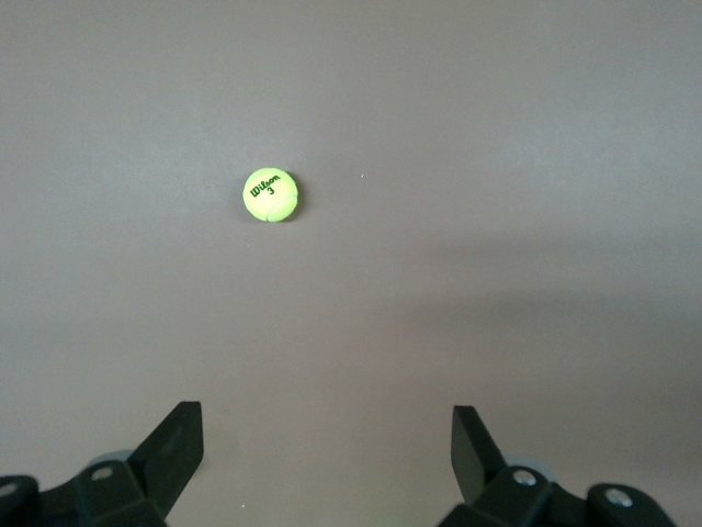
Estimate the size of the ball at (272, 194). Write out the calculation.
Real size ≈ 6.7 cm
Endpoints: (242, 194), (297, 194)
Apparent size = 297 − 242 = 55 px
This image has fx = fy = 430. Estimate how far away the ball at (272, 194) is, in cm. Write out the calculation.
Depth = focal length × real size ÷ apparent size = 430 × 6.7 ÷ 55 = 52.4 cm
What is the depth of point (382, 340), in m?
0.611
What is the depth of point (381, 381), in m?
0.620
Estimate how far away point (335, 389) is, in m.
0.621
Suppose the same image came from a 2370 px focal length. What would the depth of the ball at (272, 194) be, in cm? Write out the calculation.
Depth = focal length × real size ÷ apparent size = 2370 × 6.7 ÷ 55 = 288.7 cm
